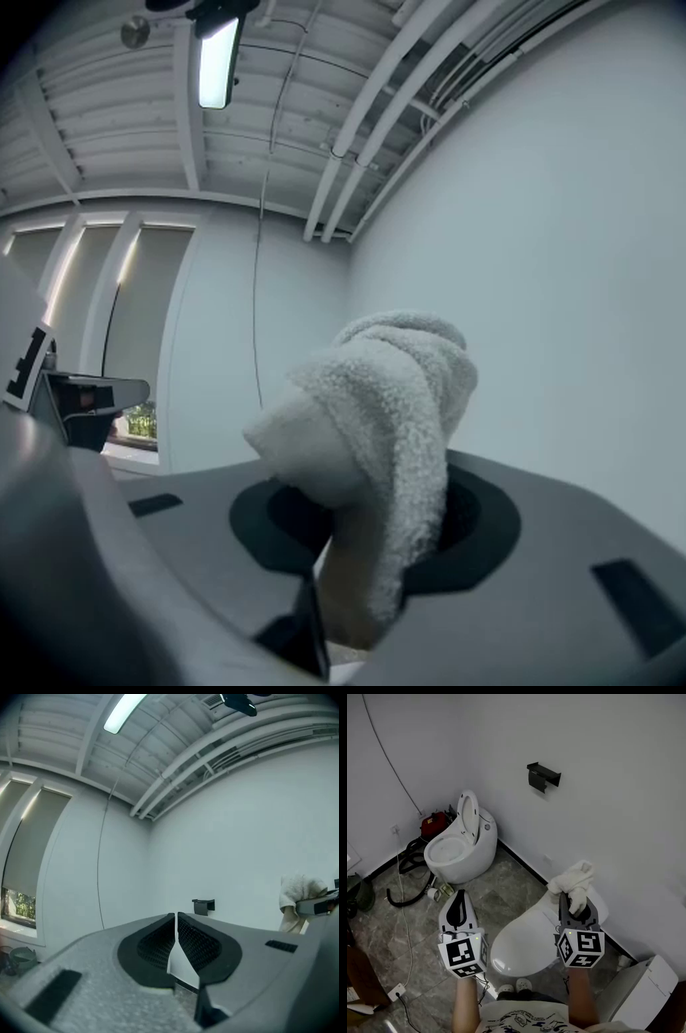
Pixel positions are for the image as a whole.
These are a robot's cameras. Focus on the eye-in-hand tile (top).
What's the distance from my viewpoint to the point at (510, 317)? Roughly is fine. 19 in, roughly.
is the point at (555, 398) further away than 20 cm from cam yes
